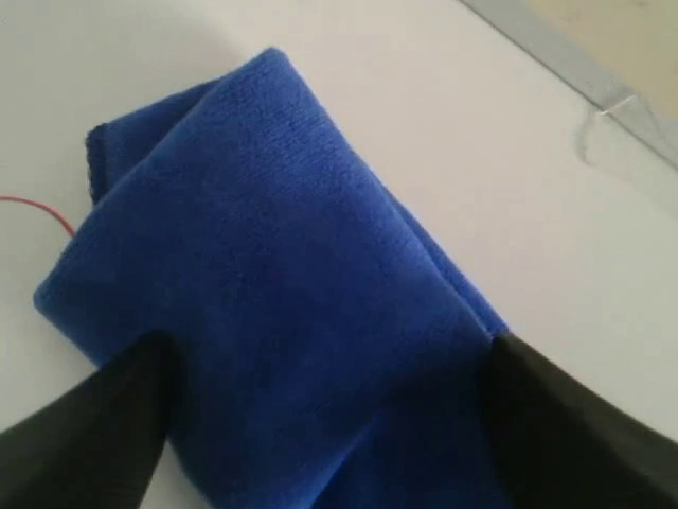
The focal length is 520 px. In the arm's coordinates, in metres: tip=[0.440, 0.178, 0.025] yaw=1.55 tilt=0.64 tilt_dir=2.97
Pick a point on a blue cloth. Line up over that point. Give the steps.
Blue cloth: at (241, 233)
Where the gripper would land: (335, 370)
Error right in the image ≈ -0.023 m
Error up in the image ≈ 0.027 m
Image right, in the arm's axes = (cos(yaw), sin(yaw)) = (cos(1.55), sin(1.55)) = (0.021, 1.000)
Image up, in the arm's axes = (-sin(yaw), cos(yaw)) = (-1.000, 0.021)
Move = error right × image right + error up × image up = -0.023 × (0.021, 1.000) + 0.027 × (-1.000, 0.021) = (-0.027, -0.022) m
Target = tip + move = (0.440, 0.178) + (-0.027, -0.022) = (0.413, 0.156) m
Length of the move = √((-0.027)² + (-0.022)²) = 0.035 m
Lined up already (within 0.02 m)? 0.035 ≥ 0.02, so no
